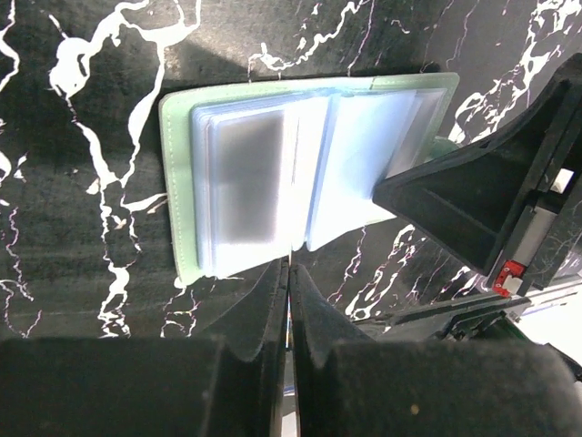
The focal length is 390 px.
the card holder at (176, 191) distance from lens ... 7 inches
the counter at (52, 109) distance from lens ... 5 inches
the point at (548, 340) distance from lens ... 30 inches
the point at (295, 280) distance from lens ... 5 inches
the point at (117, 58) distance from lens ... 5 inches
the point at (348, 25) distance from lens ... 7 inches
